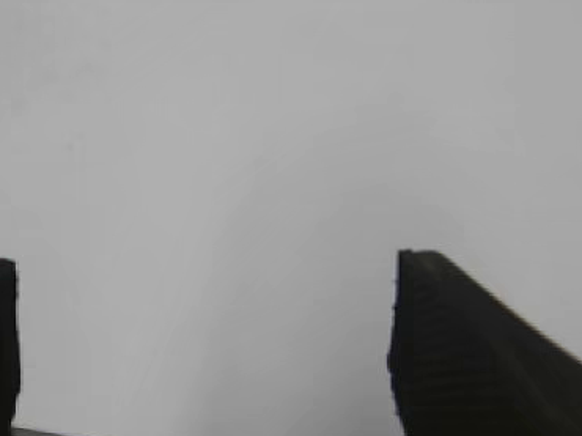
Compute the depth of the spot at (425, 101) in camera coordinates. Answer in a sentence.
From the viewpoint of this photo, the spot at (425, 101) is 446mm away.
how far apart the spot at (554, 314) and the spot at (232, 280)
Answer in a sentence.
The distance separating the spot at (554, 314) and the spot at (232, 280) is roughly 153mm.
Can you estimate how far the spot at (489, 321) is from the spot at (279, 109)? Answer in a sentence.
As the crow flies, the spot at (279, 109) to the spot at (489, 321) is 345mm.
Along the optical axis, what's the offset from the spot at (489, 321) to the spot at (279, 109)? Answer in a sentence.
The extra depth of the spot at (279, 109) over the spot at (489, 321) is 335mm.
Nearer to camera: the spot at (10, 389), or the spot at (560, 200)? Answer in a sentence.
Looking at the spot at (10, 389) and the spot at (560, 200), what sits nearer the lens is the spot at (10, 389).
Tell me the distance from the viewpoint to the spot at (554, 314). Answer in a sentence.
The distance between the camera and the spot at (554, 314) comes out to 385mm.
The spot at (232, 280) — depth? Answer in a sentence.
Along the camera's viewing axis, the spot at (232, 280) is 377mm out.
